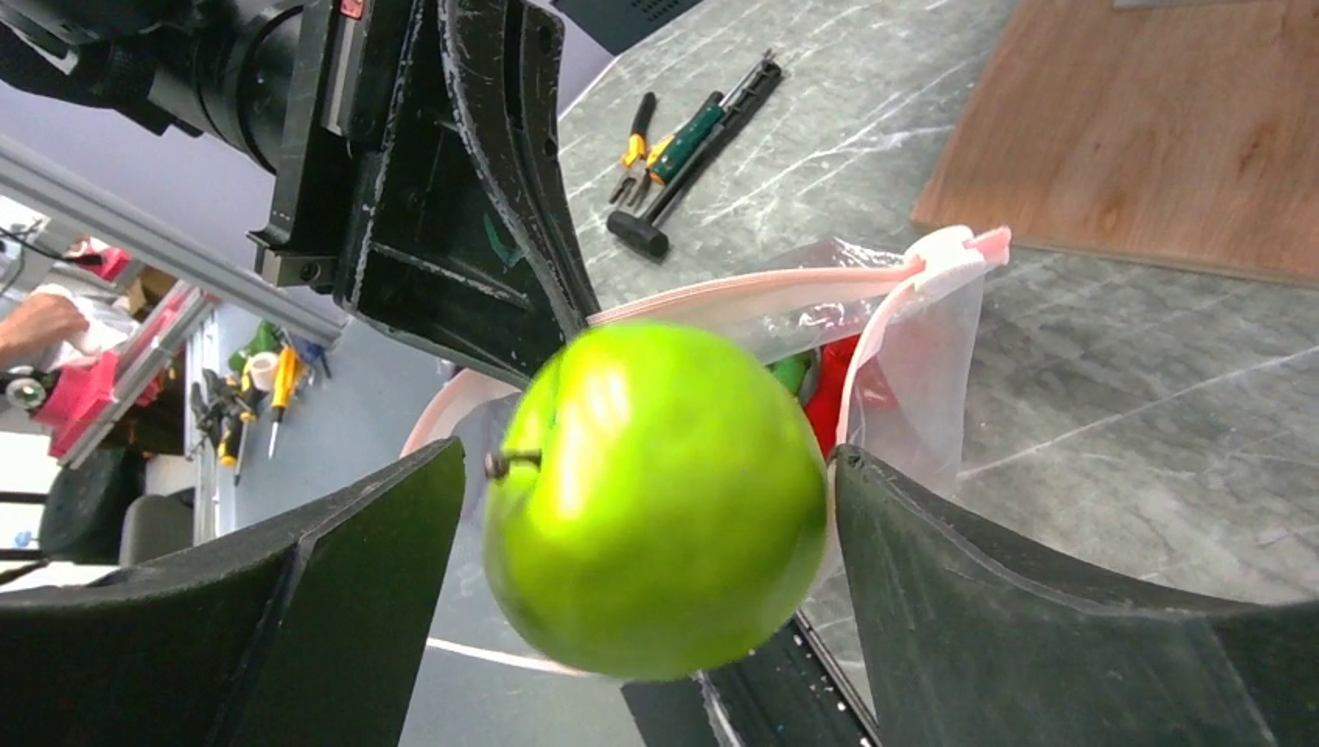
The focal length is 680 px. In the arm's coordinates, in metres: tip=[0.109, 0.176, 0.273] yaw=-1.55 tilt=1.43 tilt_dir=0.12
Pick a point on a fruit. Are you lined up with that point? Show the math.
Fruit: pixel (657, 506)
Where the gripper would land if it went straight down: (645, 455)
Error right in the picture ≈ 0.014 m
Error up in the picture ≈ -0.018 m
Picture right, in the arm's axes = (cos(yaw), sin(yaw)) = (cos(-1.55), sin(-1.55)) = (0.021, -1.000)
Picture up, in the arm's axes = (-sin(yaw), cos(yaw)) = (1.000, 0.021)
Move = error right * picture right + error up * picture up = 0.014 * (0.021, -1.000) + (-0.018) * (1.000, 0.021) = (-0.018, -0.014) m
New position = tip + move = (0.109, 0.176) + (-0.018, -0.014) = (0.091, 0.162) m
Distance to move = sqrt((-0.018)^2 + (-0.014)^2) = 0.023 m
Lined up (within 0.02 m)? 0.023 >= 0.02, so no
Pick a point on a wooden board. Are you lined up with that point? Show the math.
Wooden board: pixel (1133, 148)
Where the gripper would land if it went straight down: (645, 455)
Error right in the picture ≈ 0.153 m
Error up in the picture ≈ 0.245 m
Picture right, in the arm's axes = (cos(yaw), sin(yaw)) = (cos(-1.55), sin(-1.55)) = (0.021, -1.000)
Picture up, in the arm's axes = (-sin(yaw), cos(yaw)) = (1.000, 0.021)
Move = error right * picture right + error up * picture up = 0.153 * (0.021, -1.000) + 0.245 * (1.000, 0.021) = (0.248, -0.148) m
New position = tip + move = (0.109, 0.176) + (0.248, -0.148) = (0.357, 0.028) m
Distance to move = sqrt(0.248^2 + (-0.148)^2) = 0.289 m
Lined up (within 0.02 m)? 0.289 >= 0.02, so no
